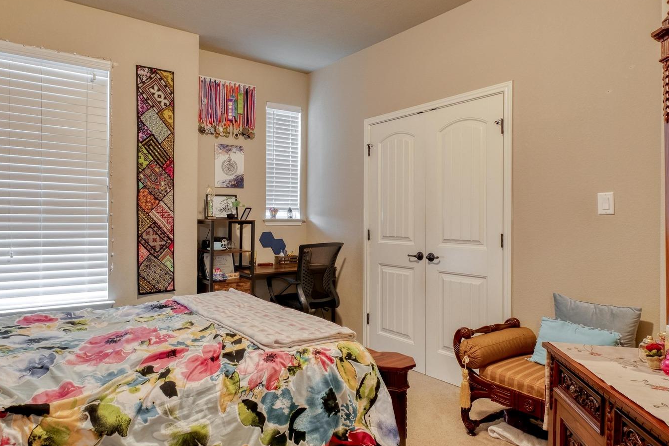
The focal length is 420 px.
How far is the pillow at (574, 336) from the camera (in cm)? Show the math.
Opposite edges: (539, 328), (619, 344)
Real span: about 43.7 cm
Span in pixels = sqrt((619 - 539)^2 + (344 - 328)^2) = 82 px
Distance = focal length * real span / span in pixels = 420 * 43.7 / 82 = 223.8 cm
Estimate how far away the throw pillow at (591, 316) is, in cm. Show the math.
Opposite edges: (554, 313), (638, 328)
Real span: about 45.3 cm
Span in pixels = sqrt((638 - 554)^2 + (328 - 313)^2) = 85 px
Distance = focal length * real span / span in pixels = 420 * 45.3 / 85 = 223.8 cm
